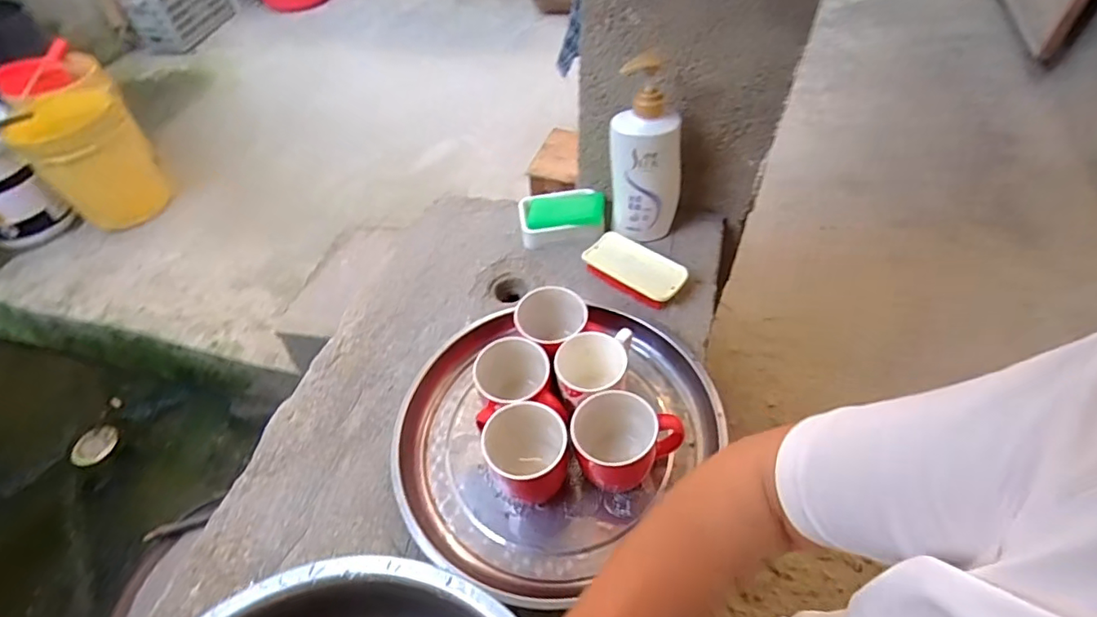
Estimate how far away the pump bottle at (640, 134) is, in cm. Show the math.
Edges: (645, 51), (645, 242)
Real span parallel to the image plane ≈ 24.6 cm
Span in pixels = 242 − 51 = 191 px
Focal length ≈ 550 px
Depth = focal length × real span ÷ span in pixels = 550 × 24.6 ÷ 191 = 70.8 cm
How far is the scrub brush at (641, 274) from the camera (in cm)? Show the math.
Edges: (592, 245), (679, 292)
Real span parallel to the image plane ≈ 12.8 cm
Span in pixels = √((679 − 592)² + (292 − 245)²) = 99 px
Depth = focal length × real span ÷ span in pixels = 550 × 12.8 ÷ 99 = 71.1 cm
